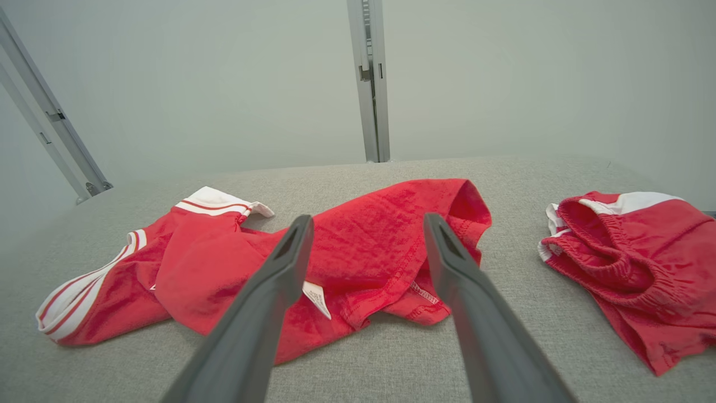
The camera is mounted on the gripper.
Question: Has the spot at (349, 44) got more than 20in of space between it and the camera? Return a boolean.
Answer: True

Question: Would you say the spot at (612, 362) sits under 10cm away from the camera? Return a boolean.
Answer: False

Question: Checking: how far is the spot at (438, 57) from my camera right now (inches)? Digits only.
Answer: 26.2

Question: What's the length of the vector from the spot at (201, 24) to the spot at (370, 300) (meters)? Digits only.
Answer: 0.816

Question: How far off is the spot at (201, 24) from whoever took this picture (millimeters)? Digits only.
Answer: 692

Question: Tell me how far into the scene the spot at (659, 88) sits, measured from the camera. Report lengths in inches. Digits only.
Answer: 23.9

